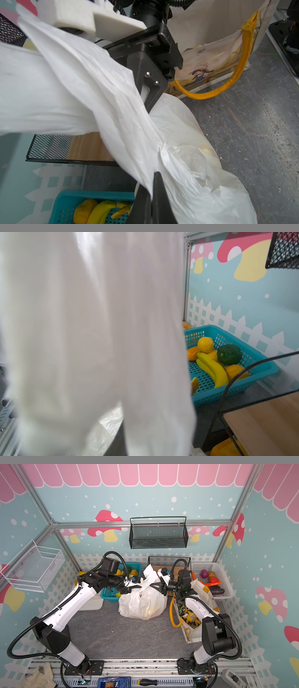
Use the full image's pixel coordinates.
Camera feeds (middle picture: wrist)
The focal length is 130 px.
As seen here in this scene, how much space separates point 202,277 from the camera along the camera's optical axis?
611 mm

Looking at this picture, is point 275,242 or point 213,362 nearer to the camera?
point 275,242

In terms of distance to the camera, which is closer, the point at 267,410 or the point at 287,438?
the point at 287,438

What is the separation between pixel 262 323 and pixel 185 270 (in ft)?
1.533

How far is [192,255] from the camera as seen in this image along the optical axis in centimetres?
63.9

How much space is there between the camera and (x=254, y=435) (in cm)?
16.9

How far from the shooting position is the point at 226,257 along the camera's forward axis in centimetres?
46.6

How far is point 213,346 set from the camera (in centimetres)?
46.5

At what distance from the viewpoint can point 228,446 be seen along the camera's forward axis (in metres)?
0.212

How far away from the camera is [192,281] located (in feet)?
2.258

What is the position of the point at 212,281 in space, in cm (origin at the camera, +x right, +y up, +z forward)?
(28.2, 26.5, 55.7)

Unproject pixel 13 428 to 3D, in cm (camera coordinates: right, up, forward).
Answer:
(-40.0, -23.3, 37.3)

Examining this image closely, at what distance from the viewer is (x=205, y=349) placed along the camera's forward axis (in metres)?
0.464

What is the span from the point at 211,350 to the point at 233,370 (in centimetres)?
10.0

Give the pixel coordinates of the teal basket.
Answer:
(262,371)

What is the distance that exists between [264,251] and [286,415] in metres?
0.405

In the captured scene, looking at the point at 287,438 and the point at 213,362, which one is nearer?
the point at 287,438
